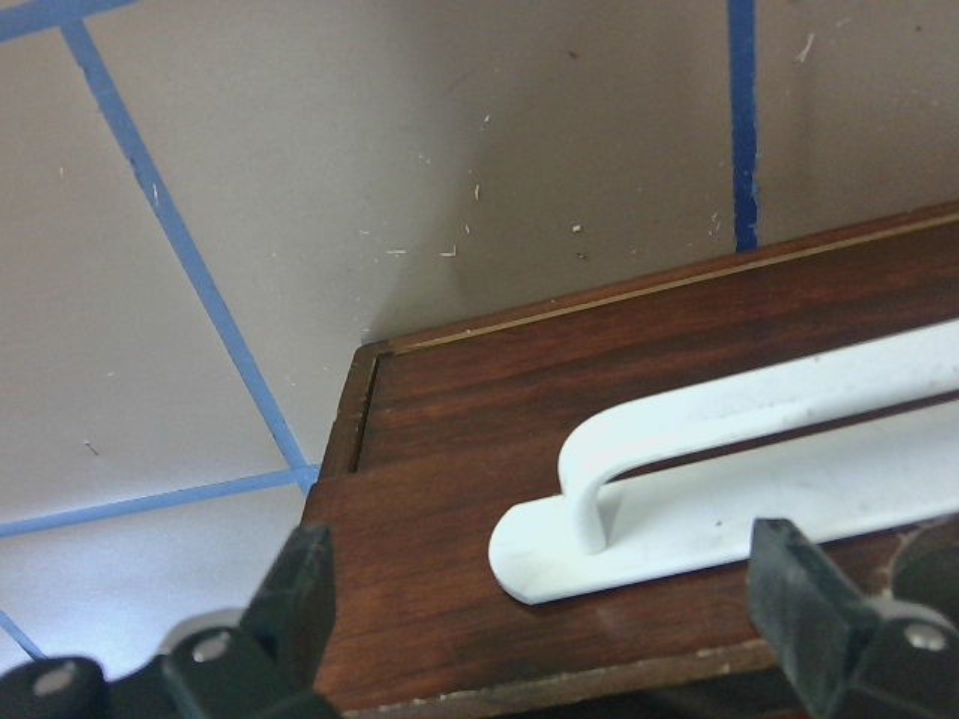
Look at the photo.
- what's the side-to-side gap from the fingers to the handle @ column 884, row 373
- Probably 3.3 in right.
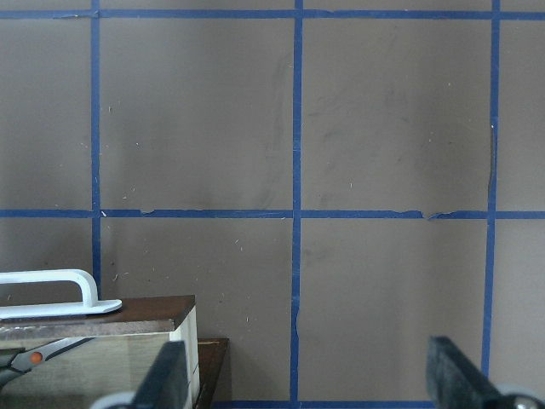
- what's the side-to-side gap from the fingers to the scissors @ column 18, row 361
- Probably 9.6 in left.
